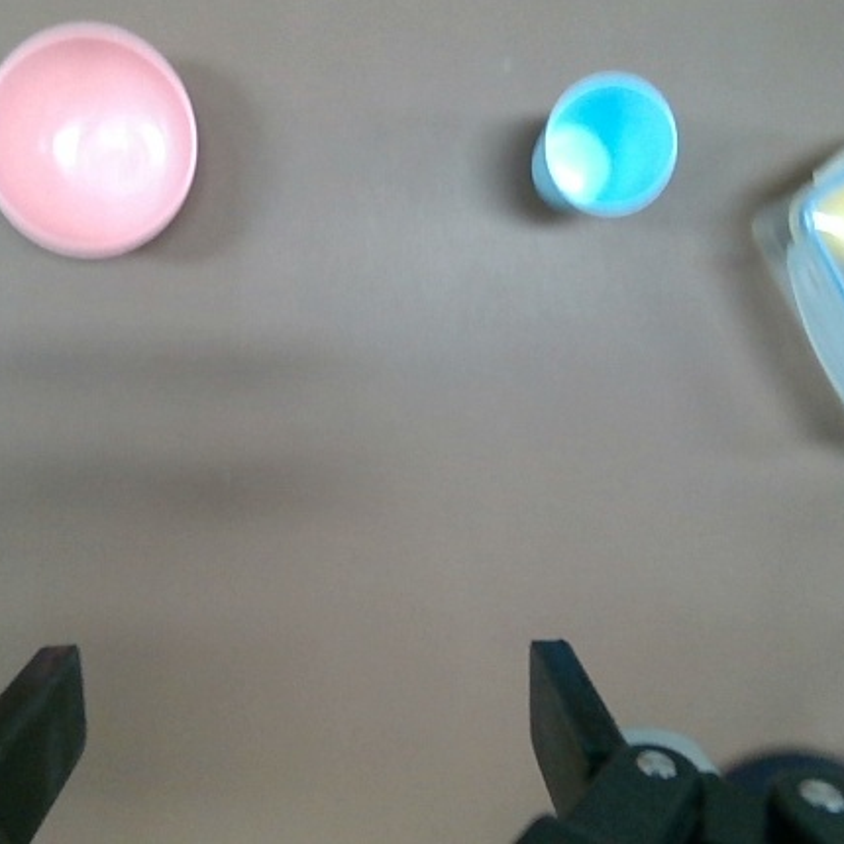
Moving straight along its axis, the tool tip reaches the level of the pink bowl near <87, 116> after 0.360 m.
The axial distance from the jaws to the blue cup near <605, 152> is 0.366 m.
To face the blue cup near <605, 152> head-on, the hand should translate 0.180 m to the right and 0.169 m up.
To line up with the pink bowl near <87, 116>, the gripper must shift left.
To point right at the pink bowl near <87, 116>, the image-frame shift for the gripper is up.
